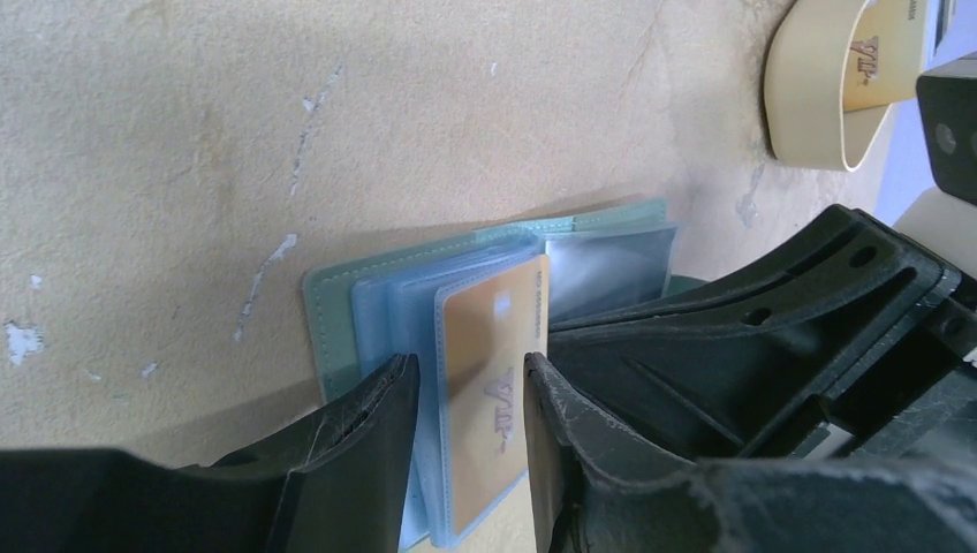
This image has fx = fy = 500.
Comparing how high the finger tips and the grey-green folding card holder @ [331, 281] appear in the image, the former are lower.
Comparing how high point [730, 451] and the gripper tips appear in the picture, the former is lower.
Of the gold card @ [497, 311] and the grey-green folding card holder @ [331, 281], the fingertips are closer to the gold card.
